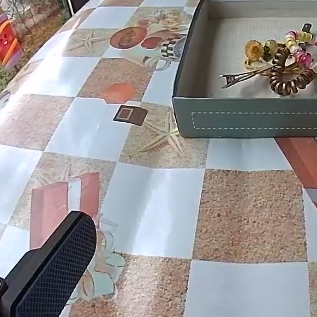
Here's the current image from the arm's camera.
The camera is separated from the table seen at (247, 224) by 7 in.
The Euclidean distance from the metal hair pin seen at (239, 77) to the table seen at (247, 224) measures 5 in.
The camera is separated from the metal hair pin seen at (239, 77) by 11 in.
The distance separating the spot at (273, 29) and the spot at (223, 81) is roughly 4 in.
The distance of the spot at (34, 210) from the spot at (209, 257) is about 5 in.
The estimated depth of the spot at (234, 137) from the camera is 9 in.
The spot at (234, 137) lies at a distance from the spot at (48, 314) of about 7 in.
